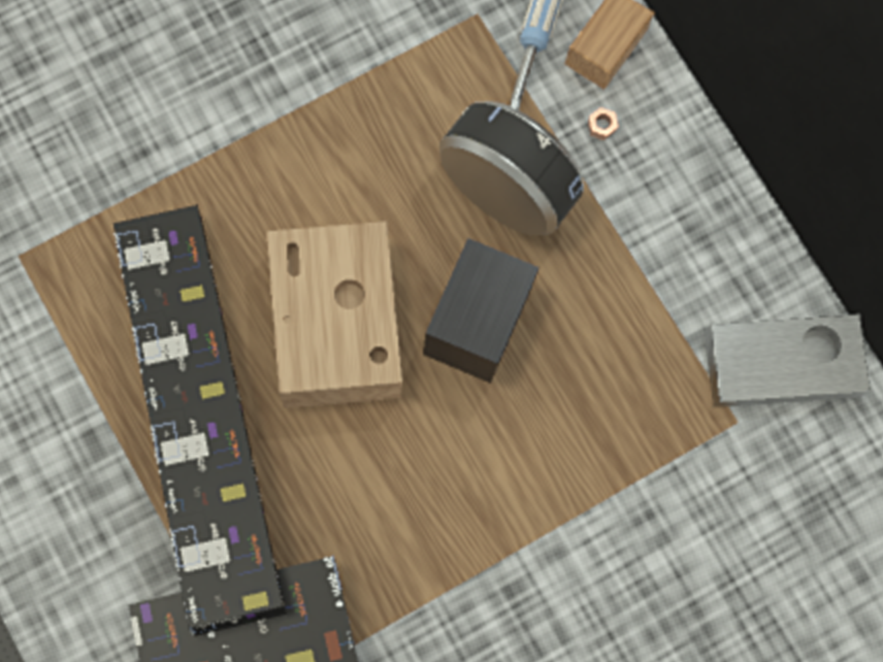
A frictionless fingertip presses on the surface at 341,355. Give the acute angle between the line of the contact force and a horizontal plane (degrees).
90

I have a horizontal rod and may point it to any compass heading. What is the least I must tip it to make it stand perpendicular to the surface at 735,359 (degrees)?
90

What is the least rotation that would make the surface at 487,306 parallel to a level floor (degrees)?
0

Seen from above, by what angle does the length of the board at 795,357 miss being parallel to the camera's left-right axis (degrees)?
5

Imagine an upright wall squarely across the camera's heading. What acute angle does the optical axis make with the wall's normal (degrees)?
75

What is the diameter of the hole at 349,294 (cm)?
2

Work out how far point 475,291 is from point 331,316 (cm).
8

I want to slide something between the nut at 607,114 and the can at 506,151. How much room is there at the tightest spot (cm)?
5

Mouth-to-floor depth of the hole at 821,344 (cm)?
1

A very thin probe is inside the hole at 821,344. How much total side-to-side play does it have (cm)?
2

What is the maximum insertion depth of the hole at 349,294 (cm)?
1

